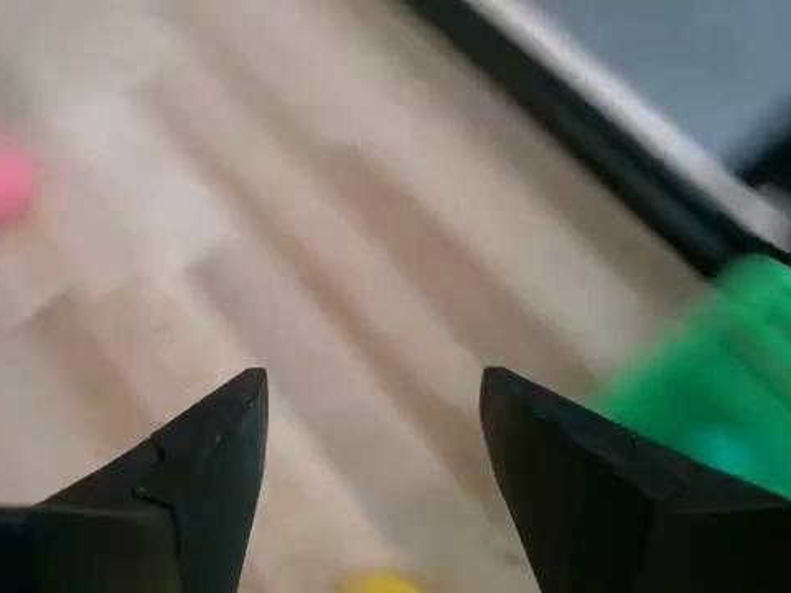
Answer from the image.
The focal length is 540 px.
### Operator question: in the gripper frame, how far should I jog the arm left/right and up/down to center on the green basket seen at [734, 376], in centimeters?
right by 15.6 centimeters, then down by 5.3 centimeters

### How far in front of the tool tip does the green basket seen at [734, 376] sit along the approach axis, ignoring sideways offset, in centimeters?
9.9 centimeters

